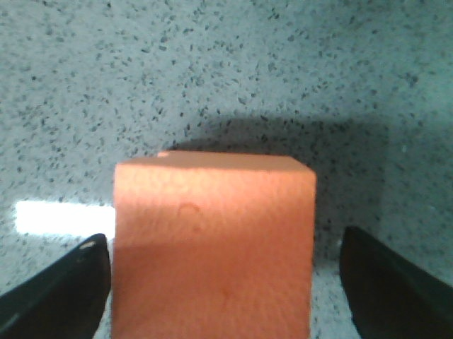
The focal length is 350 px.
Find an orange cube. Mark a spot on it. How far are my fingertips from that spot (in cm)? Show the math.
Where the fingertips would meet: at (233, 256), depth ≈ 11.7 cm
Orange cube: at (213, 257), depth ≈ 10.5 cm
Ahead = object depth - fingertip depth = 10.5 - 11.7 = -1.2 cm
Right of the fingertips ≈ -0.6 cm
Down from the fingertips ≈ -0.3 cm
Total distance = √(ahead² + right² + down²) = √((-1.2)² + (-0.6)² + (-0.3)²) = 1.4 cm
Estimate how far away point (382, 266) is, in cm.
8.9
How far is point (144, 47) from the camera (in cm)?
16.3
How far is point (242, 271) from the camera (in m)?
0.105
